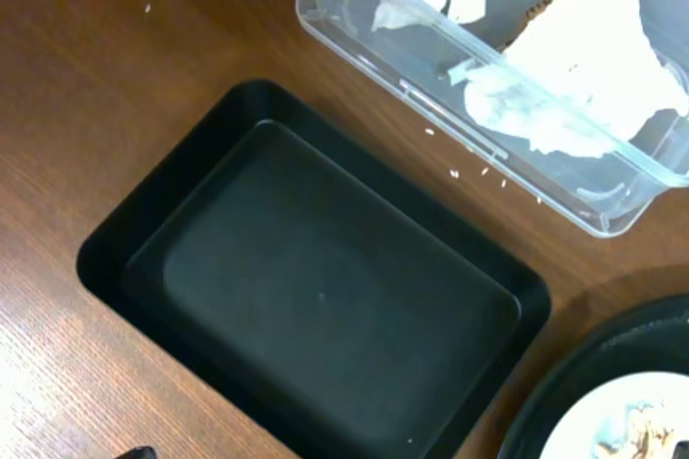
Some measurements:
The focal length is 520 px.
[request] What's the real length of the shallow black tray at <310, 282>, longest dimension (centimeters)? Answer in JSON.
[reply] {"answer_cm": 27.8}
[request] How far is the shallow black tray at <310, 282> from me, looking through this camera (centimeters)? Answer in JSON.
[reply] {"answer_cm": 37.8}
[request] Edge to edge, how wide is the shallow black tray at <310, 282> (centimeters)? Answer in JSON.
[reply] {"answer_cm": 19.7}
